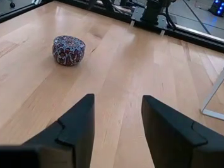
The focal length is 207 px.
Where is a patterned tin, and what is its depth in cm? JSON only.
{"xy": [69, 50], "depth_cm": 37.0}
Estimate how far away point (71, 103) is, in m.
0.307
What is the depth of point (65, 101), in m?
0.308
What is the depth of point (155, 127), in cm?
8.6
